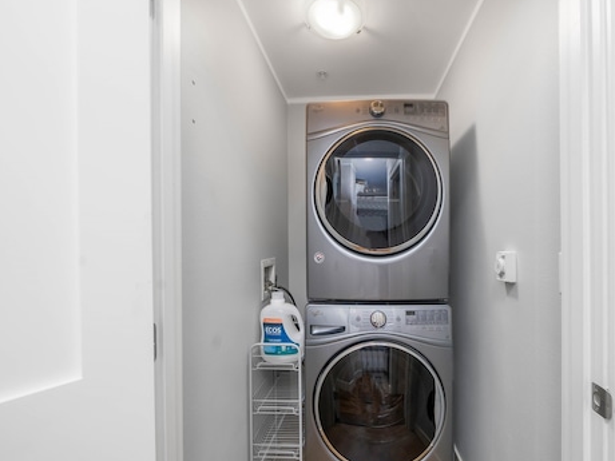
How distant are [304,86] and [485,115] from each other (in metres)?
1.36

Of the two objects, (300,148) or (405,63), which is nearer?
(405,63)

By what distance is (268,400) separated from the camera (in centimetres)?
151

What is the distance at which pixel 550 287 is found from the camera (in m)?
0.79

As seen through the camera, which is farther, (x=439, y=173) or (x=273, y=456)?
(x=273, y=456)

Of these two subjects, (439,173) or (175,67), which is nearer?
(175,67)

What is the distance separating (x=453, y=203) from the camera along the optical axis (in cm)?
167

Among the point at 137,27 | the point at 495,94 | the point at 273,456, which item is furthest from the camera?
the point at 273,456

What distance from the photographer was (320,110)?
1506 millimetres

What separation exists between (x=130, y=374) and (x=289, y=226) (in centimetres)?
188

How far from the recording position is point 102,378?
581 mm

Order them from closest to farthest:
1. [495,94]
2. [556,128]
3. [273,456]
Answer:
[556,128] < [495,94] < [273,456]

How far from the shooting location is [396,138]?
1.44m

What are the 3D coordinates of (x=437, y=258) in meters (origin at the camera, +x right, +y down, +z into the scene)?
(0.62, 0.13, 1.36)

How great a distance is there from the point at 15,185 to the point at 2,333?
21 cm

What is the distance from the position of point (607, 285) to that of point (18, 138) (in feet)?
3.39

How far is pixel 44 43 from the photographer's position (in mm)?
552

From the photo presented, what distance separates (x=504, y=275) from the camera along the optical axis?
1.02m

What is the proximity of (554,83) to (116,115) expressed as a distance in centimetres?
106

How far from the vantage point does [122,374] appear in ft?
1.99

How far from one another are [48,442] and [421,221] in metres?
1.34

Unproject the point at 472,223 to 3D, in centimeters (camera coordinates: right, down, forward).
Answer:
(81, -3, 139)

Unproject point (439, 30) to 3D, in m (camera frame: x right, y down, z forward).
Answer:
(0.69, -1.02, 1.54)
